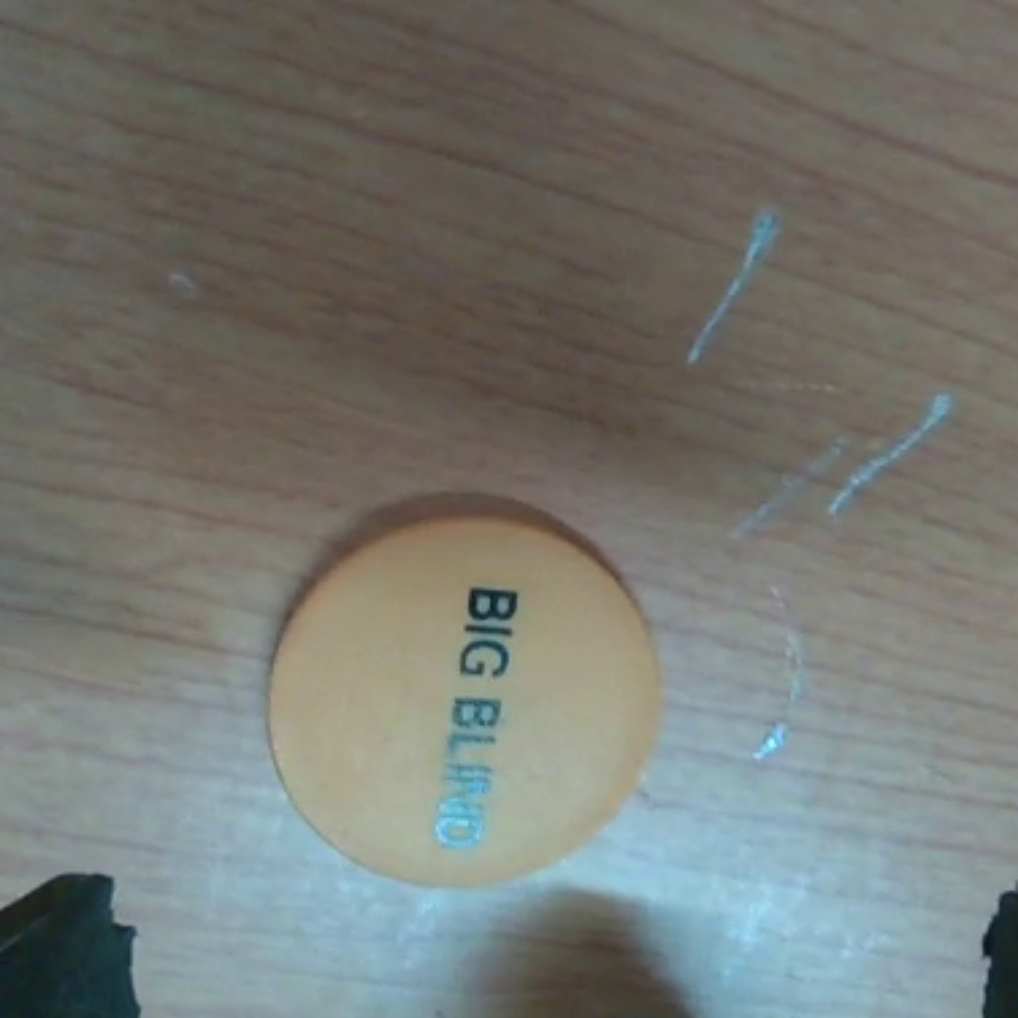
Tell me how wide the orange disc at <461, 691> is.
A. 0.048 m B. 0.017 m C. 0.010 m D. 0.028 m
A. 0.048 m
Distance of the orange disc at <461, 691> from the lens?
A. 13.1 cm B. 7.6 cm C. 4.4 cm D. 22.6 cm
A. 13.1 cm
